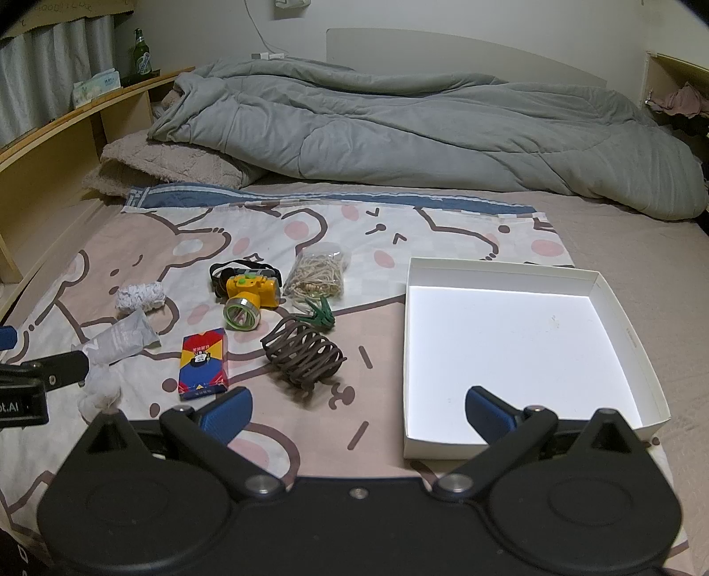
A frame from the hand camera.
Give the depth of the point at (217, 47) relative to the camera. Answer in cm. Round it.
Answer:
It's roughly 92 centimeters from the lens.
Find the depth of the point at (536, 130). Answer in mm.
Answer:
Somewhere near 703 millimeters.
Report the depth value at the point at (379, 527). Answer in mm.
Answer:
The camera is 46 millimeters from the point at (379, 527).
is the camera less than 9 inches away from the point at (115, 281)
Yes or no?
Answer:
No
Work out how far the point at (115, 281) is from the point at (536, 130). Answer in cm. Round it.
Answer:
I'd say 104 centimeters.
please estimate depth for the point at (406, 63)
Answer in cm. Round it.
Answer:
96 centimeters or so.
